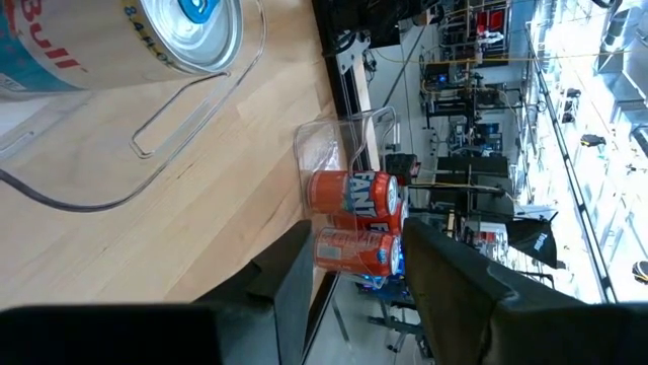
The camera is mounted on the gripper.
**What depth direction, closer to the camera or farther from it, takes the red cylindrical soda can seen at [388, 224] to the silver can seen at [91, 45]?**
closer

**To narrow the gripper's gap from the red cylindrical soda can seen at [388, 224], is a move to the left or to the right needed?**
right

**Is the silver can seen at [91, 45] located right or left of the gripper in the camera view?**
left

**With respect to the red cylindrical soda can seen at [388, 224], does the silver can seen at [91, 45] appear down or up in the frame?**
up

